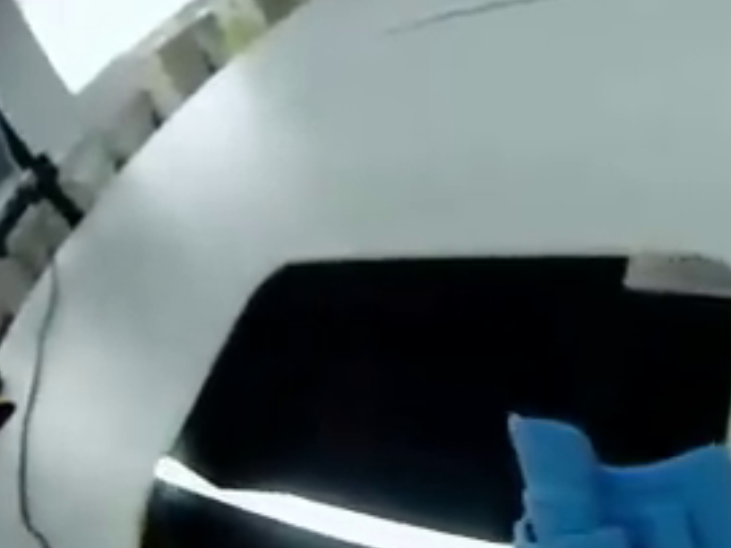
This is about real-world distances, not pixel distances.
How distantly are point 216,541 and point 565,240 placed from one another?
0.180 metres

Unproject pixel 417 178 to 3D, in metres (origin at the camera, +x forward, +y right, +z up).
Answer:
(0.301, 0.026, 0.051)

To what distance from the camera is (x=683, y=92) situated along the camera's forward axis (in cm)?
24.8

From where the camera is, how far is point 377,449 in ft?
0.601

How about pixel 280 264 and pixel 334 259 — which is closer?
pixel 334 259

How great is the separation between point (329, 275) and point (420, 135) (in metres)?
0.117

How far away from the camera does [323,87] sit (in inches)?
20.25

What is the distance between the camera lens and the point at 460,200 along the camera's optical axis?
265 millimetres

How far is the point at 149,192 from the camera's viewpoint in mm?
603

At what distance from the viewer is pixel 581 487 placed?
0.354 feet

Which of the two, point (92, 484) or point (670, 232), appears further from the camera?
point (92, 484)

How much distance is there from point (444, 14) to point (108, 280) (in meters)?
0.391

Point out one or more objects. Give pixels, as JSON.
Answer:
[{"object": "mirror", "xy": [450, 423]}]

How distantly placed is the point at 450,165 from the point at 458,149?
15 mm

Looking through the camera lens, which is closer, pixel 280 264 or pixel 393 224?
pixel 393 224

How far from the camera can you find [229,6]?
3.575m

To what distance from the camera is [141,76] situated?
4.355 metres

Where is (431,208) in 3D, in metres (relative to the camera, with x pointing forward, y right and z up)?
(0.273, 0.031, 0.032)
